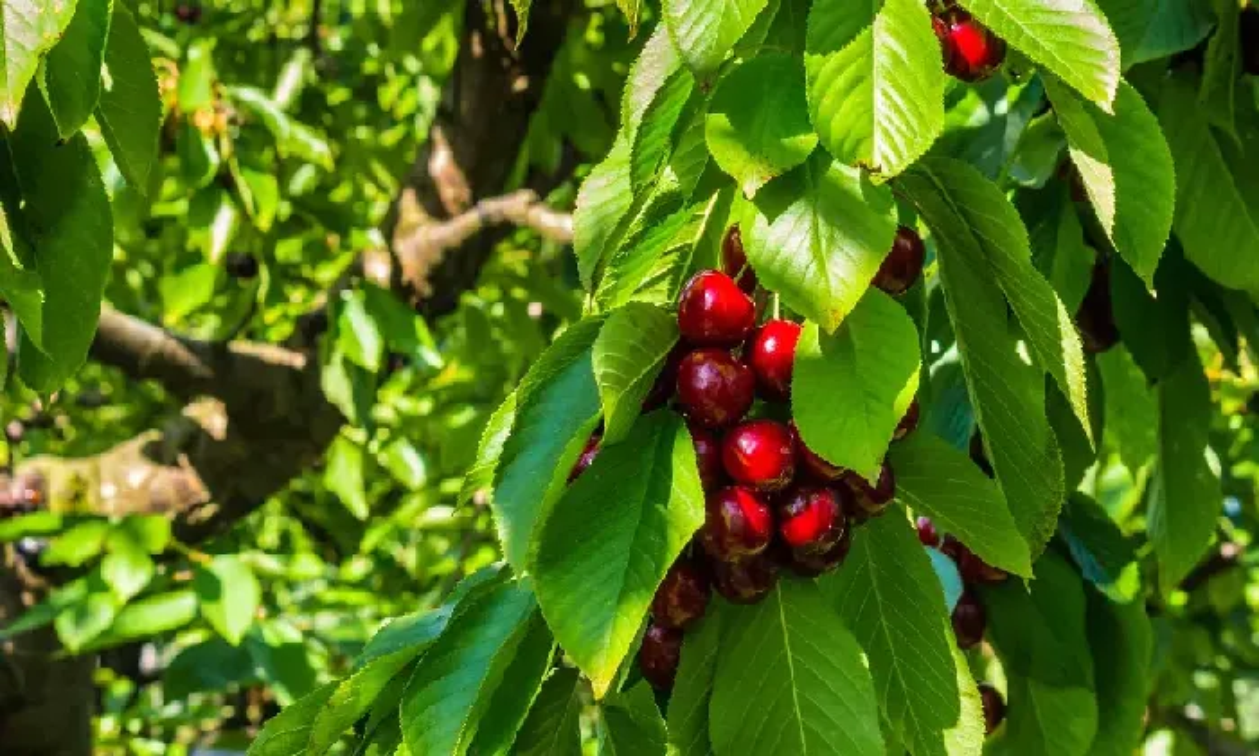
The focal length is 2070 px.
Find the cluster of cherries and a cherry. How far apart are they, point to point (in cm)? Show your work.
Cluster of cherries: pixel (754, 452), depth: about 59.7 cm
Cherry: pixel (774, 357), depth: about 61.1 cm
Offset in the image plane: about 2.8 cm
Depth offset = 61.1 - 59.7 = 1.4 cm
Distance = sqrt(offset in the image plane^2 + depth offset^2) = sqrt(2.8^2 + 1.4^2) = 3.1 cm
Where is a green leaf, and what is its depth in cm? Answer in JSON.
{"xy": [993, 337], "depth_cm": 64.4}
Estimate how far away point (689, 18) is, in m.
0.596
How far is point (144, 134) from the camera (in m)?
0.723
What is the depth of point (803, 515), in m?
0.607
